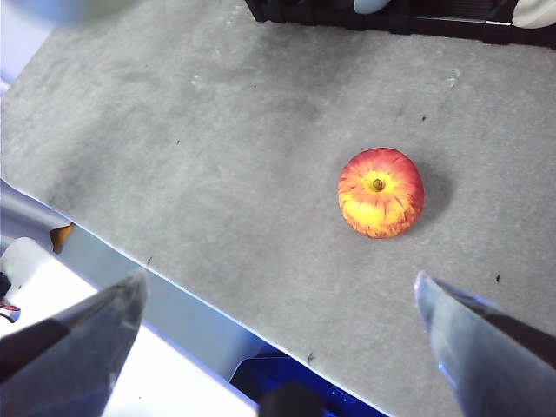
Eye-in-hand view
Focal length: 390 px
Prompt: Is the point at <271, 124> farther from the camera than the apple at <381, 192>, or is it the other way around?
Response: The point at <271, 124>.

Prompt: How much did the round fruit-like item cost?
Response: Can't tell from the photo.

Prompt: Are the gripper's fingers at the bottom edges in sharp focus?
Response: No, they look blurry.

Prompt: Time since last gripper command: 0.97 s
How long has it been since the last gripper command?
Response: It has been 0.97 s since the last gripper command.

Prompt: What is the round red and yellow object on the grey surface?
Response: An apple, possibly artificial.

